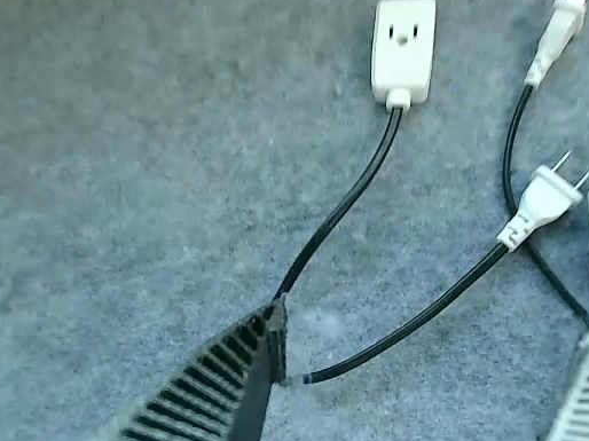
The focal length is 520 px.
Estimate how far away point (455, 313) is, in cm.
24.5
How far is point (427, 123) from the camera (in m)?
0.28
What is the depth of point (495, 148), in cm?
26.3
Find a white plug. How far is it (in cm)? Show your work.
Location: (401, 61)
Edges: (372, 50), (433, 54)
Span in pixels = sqrt((433 - 372)^2 + (54 - 50)^2) = 61 px
True span ≈ 3.1 cm
Depth = focal length * true span / span in pixels = 520 * 3.1 / 61 = 26.4 cm
